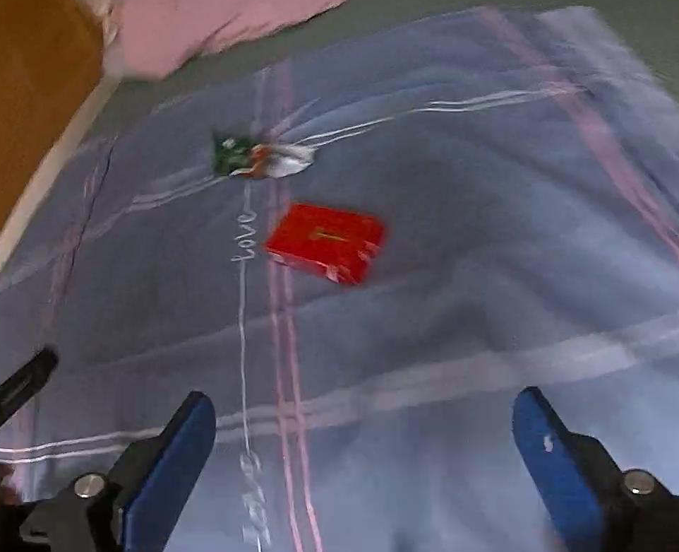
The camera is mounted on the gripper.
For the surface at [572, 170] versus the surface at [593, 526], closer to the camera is the surface at [593, 526].
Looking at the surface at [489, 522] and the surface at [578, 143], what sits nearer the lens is the surface at [489, 522].
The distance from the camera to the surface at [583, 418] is 23.1 cm.
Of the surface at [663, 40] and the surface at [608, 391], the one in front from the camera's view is the surface at [608, 391].
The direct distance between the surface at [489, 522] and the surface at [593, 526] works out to 18.6 cm.
